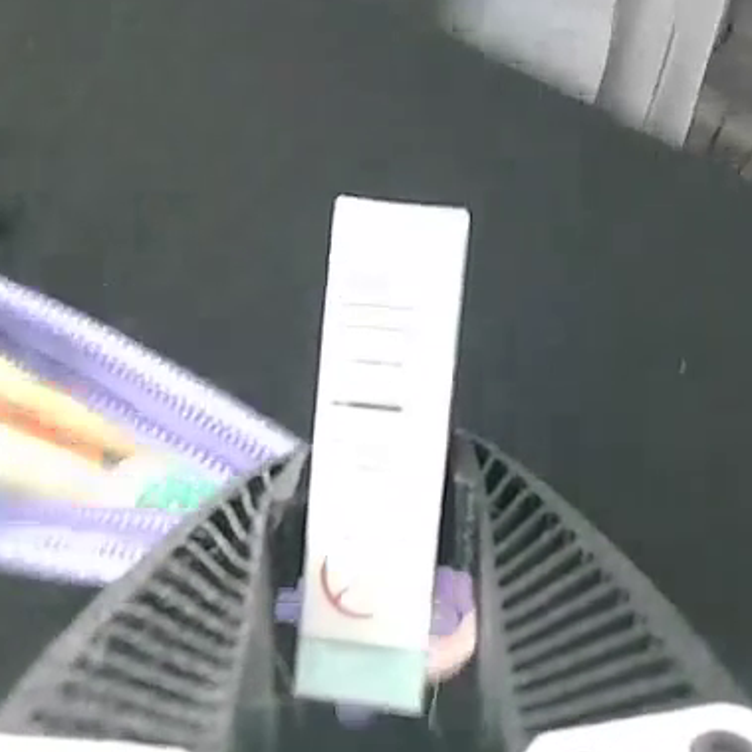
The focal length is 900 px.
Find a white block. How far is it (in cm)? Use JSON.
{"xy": [389, 352], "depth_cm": 12.3}
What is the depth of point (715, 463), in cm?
36.5
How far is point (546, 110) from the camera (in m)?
0.42
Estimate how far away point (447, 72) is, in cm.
42.1
